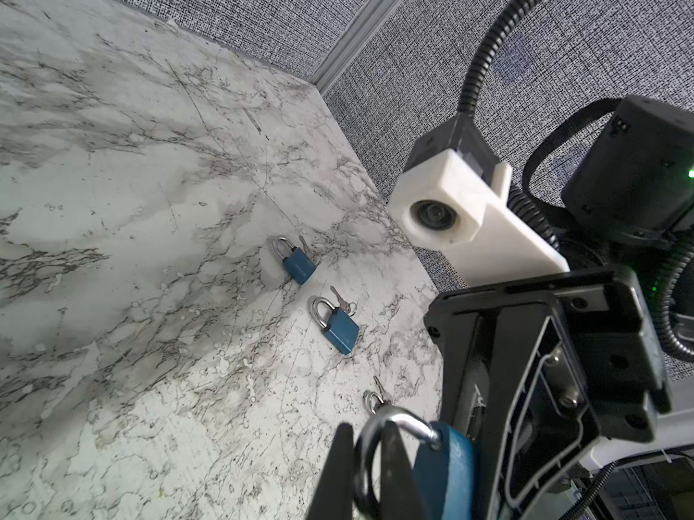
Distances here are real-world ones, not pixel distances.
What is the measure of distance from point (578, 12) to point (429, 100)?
0.939 ft

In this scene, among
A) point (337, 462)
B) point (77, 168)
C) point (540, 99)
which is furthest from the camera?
point (540, 99)

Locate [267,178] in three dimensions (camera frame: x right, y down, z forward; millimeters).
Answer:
(-110, -108, 463)

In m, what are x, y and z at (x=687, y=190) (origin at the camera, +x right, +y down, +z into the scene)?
(0.169, -0.033, 0.150)

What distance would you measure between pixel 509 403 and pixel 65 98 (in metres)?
0.41

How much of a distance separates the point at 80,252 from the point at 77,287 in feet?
0.09

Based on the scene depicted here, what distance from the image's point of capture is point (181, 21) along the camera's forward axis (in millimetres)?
513

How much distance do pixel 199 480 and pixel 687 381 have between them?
483 mm

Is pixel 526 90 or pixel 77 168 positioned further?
pixel 526 90

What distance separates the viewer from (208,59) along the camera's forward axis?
499mm

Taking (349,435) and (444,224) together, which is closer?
(349,435)

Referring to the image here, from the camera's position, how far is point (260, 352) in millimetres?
319

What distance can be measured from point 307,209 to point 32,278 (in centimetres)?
31.9

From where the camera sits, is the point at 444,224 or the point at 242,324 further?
the point at 242,324

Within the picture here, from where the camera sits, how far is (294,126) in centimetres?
59.2

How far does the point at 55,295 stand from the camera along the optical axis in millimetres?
231

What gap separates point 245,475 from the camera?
0.845ft

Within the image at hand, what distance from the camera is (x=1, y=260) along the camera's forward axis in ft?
0.72

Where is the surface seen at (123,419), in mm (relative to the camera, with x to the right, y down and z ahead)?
(-148, 99, 223)

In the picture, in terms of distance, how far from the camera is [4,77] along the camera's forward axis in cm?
27.9

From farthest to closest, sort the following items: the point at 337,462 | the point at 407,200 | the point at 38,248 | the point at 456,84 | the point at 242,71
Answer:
1. the point at 456,84
2. the point at 242,71
3. the point at 38,248
4. the point at 407,200
5. the point at 337,462

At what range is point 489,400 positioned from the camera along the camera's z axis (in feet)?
0.41

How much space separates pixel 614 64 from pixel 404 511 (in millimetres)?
755
